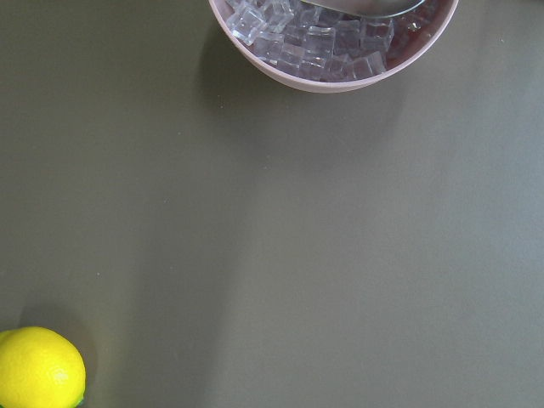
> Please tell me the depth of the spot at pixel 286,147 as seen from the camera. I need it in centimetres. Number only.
38.3
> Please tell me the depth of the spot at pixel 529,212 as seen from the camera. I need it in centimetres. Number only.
37.7
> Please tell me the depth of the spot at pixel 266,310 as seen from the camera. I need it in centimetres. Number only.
37.6
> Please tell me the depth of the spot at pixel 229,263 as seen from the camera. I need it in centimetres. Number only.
37.9
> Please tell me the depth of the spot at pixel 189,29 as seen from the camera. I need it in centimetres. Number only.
38.9
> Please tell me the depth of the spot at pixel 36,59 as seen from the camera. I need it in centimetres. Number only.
38.9
